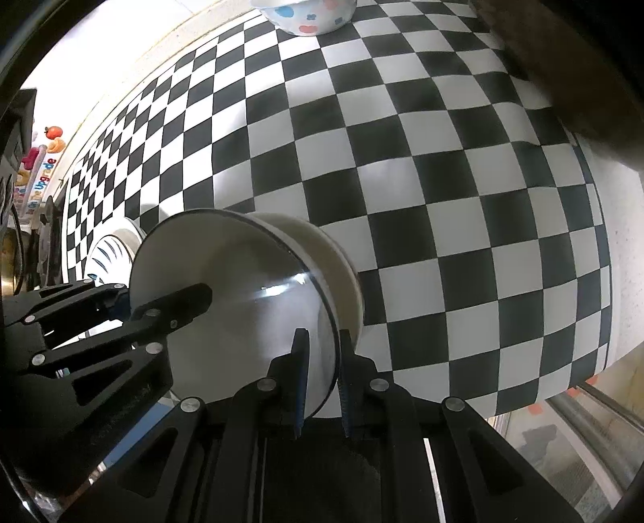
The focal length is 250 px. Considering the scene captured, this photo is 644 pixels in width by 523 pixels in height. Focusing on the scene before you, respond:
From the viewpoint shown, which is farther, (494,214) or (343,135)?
(343,135)

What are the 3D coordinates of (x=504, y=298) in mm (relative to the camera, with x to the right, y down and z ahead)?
(132, 20, 140)

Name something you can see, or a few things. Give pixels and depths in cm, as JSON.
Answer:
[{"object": "bowl", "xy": [241, 297], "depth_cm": 14.0}]

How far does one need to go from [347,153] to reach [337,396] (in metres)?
0.187

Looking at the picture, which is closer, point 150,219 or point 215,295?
point 215,295

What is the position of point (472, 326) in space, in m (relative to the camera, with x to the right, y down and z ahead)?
(0.108, 0.039, 0.147)

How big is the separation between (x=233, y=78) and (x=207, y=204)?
0.152 metres

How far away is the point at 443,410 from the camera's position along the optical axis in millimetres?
63

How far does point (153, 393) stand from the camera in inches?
2.52

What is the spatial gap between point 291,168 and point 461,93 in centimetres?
15.9

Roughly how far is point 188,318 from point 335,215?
0.388 ft

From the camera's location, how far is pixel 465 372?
14.8 centimetres

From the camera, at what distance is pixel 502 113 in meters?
0.129

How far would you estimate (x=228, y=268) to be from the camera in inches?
5.36

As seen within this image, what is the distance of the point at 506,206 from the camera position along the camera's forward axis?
0.136m

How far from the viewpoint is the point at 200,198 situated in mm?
209

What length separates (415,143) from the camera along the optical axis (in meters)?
0.154

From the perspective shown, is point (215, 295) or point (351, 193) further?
point (351, 193)
